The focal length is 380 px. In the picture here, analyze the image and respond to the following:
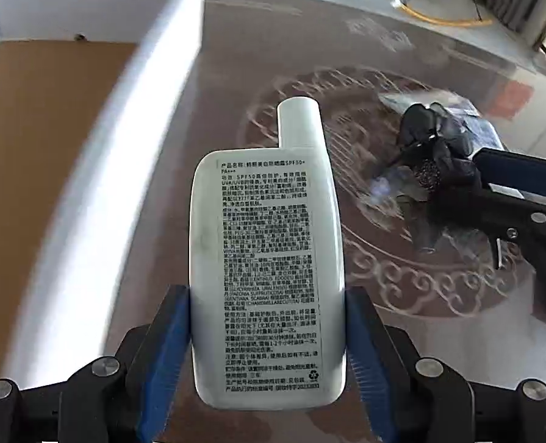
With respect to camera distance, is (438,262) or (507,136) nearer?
(438,262)

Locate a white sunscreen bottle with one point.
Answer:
[267,278]

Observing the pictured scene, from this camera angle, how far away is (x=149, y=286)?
0.892ft

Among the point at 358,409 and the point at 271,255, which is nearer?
the point at 271,255

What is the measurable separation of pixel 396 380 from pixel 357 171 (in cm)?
30.7

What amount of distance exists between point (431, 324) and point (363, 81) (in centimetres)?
30.9

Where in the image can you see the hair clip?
(432, 138)

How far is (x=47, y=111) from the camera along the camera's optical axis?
34.3cm

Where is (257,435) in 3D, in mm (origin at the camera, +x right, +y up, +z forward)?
(-10, -148, 230)

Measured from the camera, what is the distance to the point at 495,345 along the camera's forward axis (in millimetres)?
289

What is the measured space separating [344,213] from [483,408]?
0.272 metres

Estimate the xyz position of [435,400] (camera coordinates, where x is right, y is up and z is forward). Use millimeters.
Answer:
(34, -38, 67)

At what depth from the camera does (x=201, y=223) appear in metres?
0.124

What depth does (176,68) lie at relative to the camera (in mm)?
353

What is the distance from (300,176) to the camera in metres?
0.126

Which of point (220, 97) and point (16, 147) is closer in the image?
point (16, 147)

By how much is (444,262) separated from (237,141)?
9.08 inches

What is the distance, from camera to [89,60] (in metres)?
0.391

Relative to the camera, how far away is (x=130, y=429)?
6.4 centimetres
